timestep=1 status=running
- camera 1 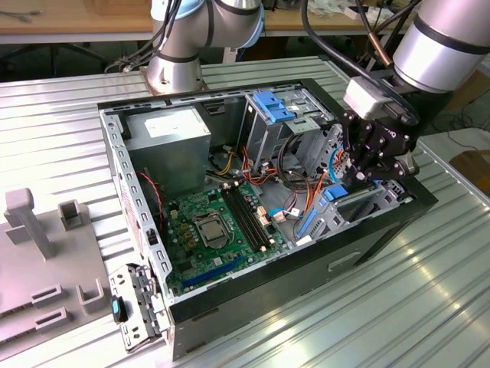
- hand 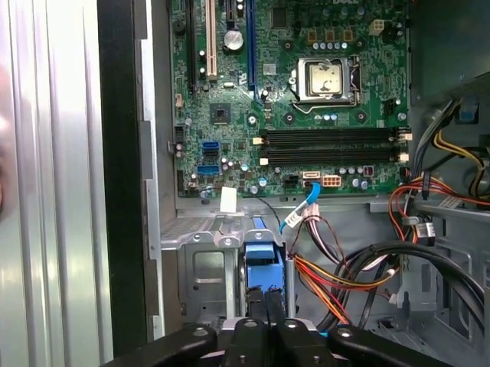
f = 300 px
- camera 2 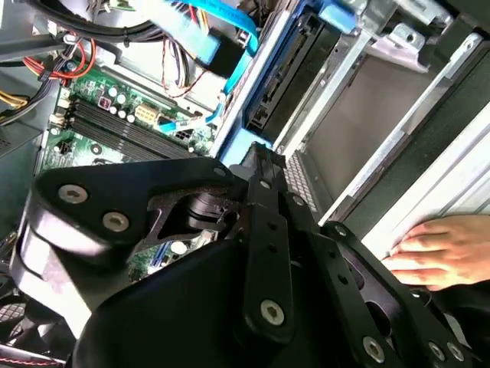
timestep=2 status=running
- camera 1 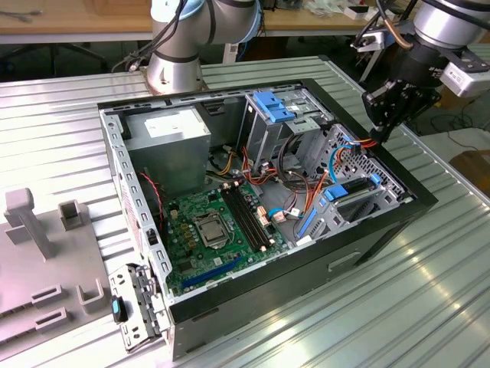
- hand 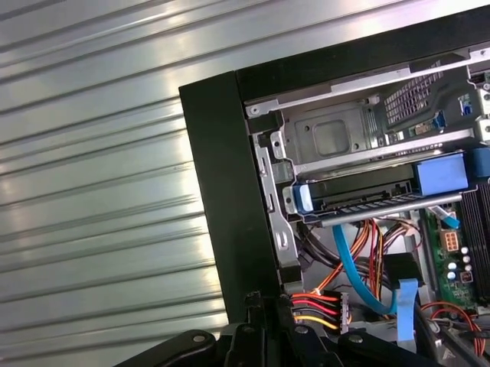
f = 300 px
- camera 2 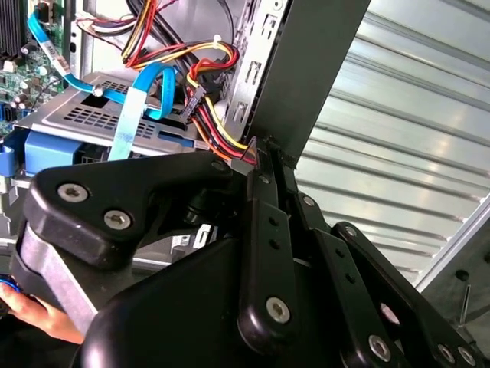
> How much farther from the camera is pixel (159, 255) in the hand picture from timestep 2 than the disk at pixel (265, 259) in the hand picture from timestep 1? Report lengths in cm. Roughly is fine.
19 centimetres
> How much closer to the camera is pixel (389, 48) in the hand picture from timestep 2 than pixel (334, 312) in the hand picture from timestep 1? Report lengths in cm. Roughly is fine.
10 centimetres
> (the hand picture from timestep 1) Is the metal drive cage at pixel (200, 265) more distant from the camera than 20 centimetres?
yes
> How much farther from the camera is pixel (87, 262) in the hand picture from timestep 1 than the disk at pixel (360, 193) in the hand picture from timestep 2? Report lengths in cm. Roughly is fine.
15 centimetres
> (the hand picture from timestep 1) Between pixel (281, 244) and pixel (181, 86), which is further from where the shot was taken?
pixel (181, 86)
